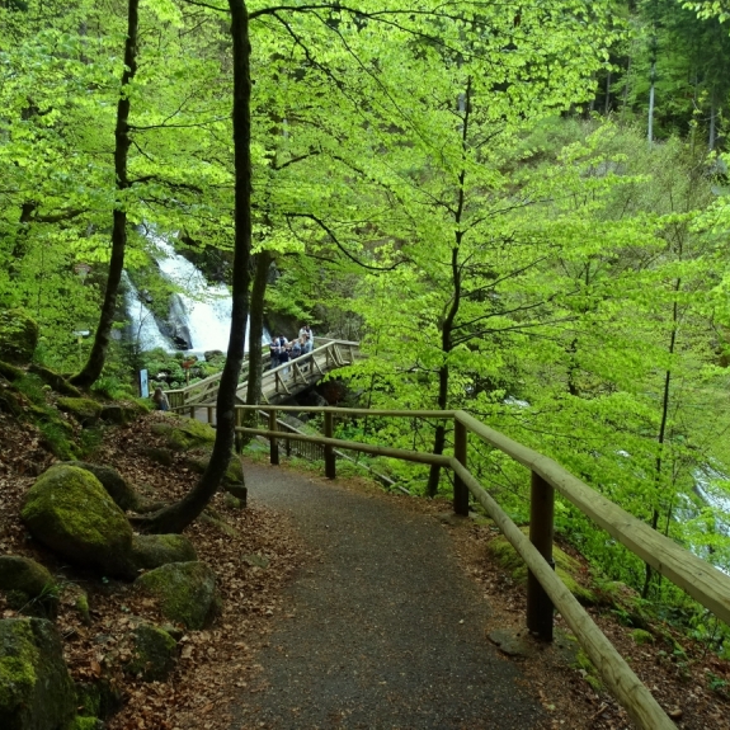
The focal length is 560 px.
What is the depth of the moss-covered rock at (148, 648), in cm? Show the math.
Edge pixels: (151, 623), (151, 680)
True size ~ 33.3 cm
Size in pixels = 680 - 623 = 57 px
Distance = focal length * true size / size in pixels = 560 * 33.3 / 57 = 327.2 cm
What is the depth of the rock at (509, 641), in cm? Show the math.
Edge pixels: (497, 629), (525, 657)
True size ~ 23.4 cm
Size in pixels = sqrt((525 - 497)**2 + (657 - 629)**2) = 40 px
Distance = focal length * true size / size in pixels = 560 * 23.4 / 40 = 327.6 cm
